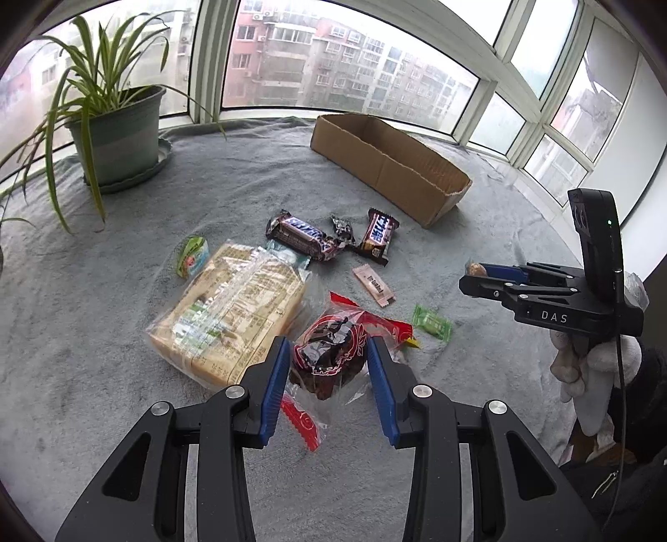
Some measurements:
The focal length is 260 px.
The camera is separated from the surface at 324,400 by 0.110 metres.
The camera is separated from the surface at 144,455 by 0.046 metres.
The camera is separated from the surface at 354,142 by 0.340 metres.
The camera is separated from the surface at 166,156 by 0.280 metres.
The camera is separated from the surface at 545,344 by 0.269 metres.
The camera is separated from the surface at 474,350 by 0.232 metres.
